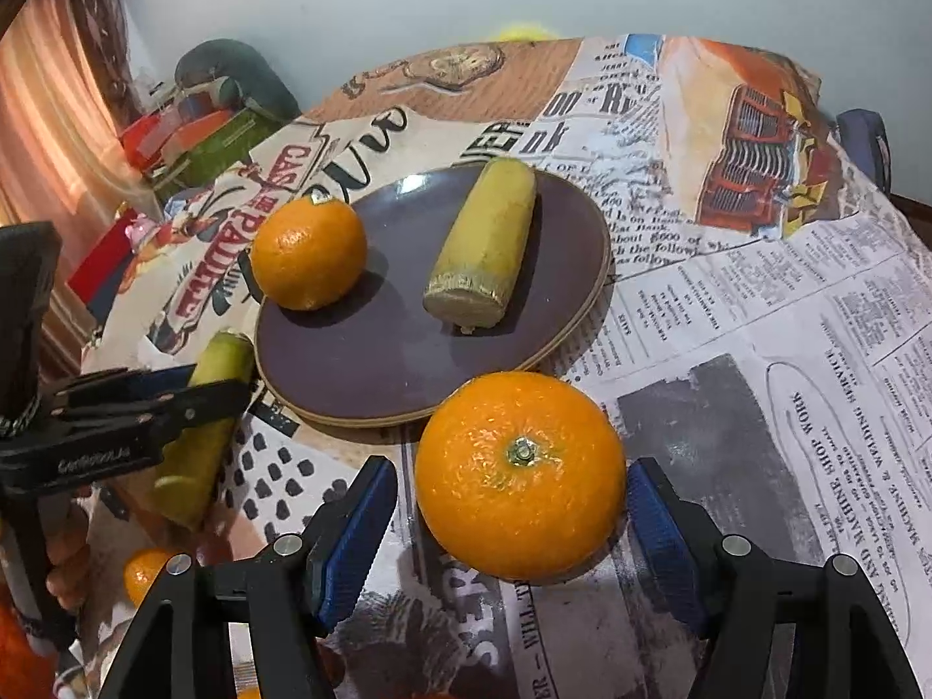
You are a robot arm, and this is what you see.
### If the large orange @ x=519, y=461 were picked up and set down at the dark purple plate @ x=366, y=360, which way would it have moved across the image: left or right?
left

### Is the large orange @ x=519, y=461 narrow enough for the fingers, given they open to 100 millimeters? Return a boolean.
true

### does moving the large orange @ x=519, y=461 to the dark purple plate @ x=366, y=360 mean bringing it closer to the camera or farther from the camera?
farther

